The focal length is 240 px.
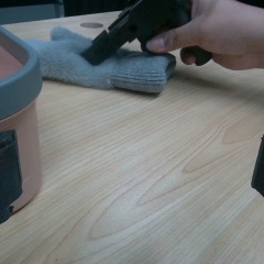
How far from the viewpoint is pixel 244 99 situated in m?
0.299

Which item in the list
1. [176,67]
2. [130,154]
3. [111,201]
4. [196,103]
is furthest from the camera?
[176,67]

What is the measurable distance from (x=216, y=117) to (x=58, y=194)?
0.181 m

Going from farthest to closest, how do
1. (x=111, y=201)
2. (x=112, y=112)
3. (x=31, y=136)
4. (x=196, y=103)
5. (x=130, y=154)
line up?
(x=196, y=103) > (x=112, y=112) > (x=130, y=154) > (x=111, y=201) > (x=31, y=136)

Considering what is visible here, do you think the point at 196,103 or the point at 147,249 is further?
the point at 196,103

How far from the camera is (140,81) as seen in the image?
10.79 inches

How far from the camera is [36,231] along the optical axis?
0.453ft

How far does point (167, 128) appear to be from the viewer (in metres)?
0.235

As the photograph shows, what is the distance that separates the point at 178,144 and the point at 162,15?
0.138m

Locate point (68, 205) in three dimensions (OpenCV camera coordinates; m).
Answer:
(-0.042, 0.048, 0.155)

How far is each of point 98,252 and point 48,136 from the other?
11.2 cm

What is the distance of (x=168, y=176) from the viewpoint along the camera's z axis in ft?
0.609

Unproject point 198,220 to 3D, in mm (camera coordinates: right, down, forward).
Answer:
(43, 57, 158)

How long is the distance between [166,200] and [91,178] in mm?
56

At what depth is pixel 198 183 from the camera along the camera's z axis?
183mm

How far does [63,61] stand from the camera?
281 mm

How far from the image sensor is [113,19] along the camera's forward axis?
22.22 inches

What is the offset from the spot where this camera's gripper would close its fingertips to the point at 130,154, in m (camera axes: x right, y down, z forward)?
(-0.003, 0.011, 0.087)

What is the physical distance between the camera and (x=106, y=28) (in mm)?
497

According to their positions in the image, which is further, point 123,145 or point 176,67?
point 176,67

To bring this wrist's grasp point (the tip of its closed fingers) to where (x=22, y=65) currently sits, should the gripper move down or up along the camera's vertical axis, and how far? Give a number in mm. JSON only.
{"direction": "up", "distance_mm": 45}

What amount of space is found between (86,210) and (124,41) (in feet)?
0.634

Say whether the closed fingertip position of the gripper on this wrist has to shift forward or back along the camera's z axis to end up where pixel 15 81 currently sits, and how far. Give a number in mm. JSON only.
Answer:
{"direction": "back", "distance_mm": 17}

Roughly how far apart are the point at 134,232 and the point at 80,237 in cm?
3.3

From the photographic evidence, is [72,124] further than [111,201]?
Yes

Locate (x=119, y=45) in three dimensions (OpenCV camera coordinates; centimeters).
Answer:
(-1.5, -9.9, 27.4)

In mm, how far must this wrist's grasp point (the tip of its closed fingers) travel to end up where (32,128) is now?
58
